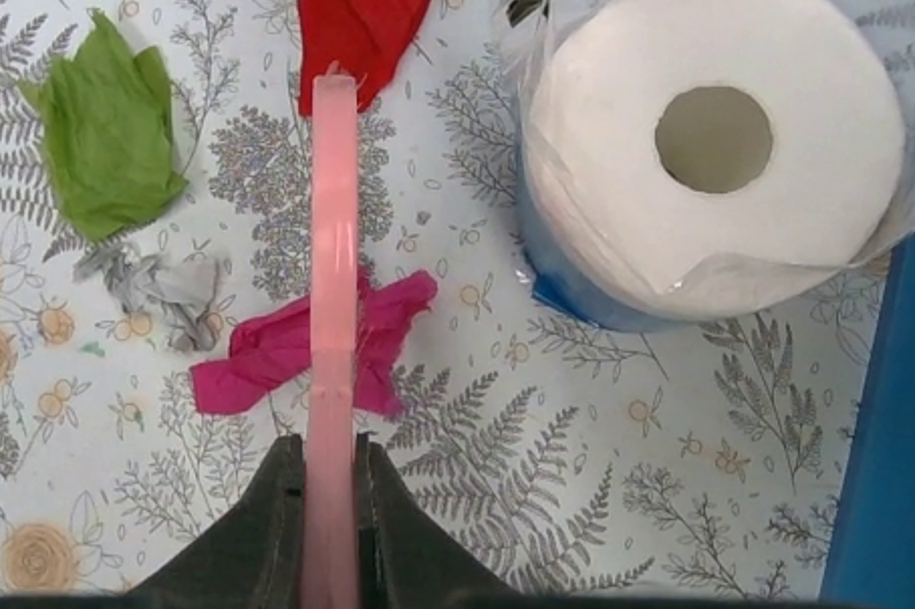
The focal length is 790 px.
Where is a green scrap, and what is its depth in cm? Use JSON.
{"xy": [101, 103], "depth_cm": 37.5}
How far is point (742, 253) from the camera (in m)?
0.24
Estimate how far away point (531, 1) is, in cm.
22.1
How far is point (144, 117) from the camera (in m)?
0.36
